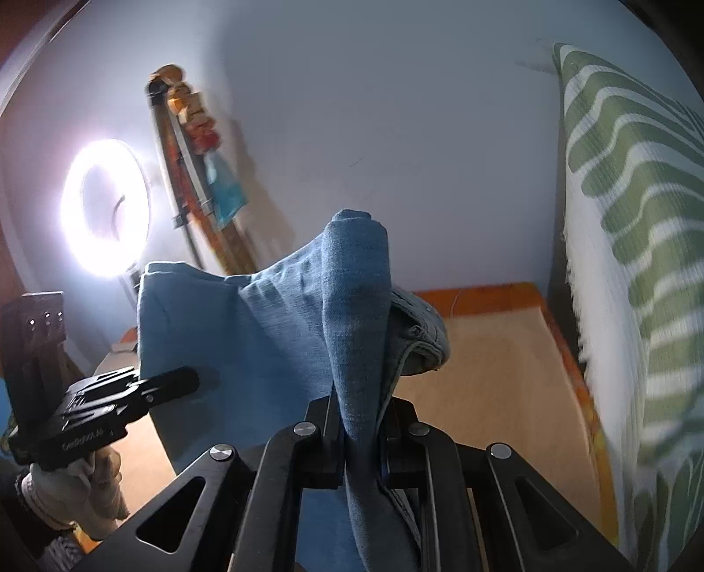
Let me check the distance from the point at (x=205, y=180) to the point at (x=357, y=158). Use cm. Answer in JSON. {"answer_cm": 22.0}
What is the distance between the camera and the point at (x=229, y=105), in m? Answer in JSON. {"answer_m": 0.309}
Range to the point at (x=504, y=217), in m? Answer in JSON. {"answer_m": 0.378}
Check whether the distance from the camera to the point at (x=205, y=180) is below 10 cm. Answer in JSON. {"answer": false}
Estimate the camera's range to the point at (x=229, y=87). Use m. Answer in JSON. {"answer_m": 0.287}
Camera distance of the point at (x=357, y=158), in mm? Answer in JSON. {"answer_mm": 356}
